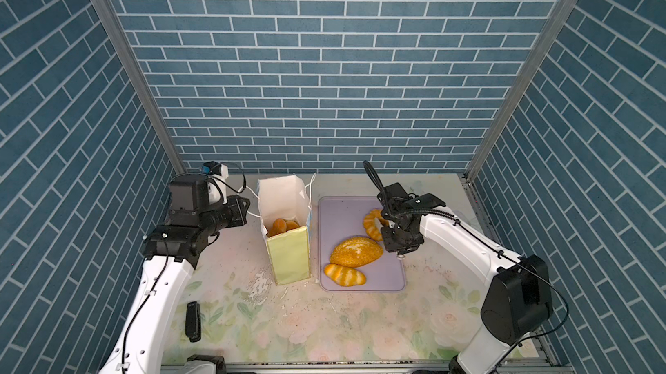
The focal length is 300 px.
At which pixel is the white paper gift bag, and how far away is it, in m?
(287, 197), 0.940 m
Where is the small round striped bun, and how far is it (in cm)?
(282, 225), 98.1 cm
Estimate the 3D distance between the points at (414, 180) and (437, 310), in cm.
55.0
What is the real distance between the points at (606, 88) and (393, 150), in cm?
62.2
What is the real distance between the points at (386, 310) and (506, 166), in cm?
66.5
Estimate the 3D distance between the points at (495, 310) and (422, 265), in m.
0.508
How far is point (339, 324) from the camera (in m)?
0.861
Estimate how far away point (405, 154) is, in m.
1.208
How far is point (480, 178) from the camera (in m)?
1.241
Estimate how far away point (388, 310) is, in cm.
89.0
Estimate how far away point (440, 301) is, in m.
0.908
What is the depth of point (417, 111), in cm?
105.2
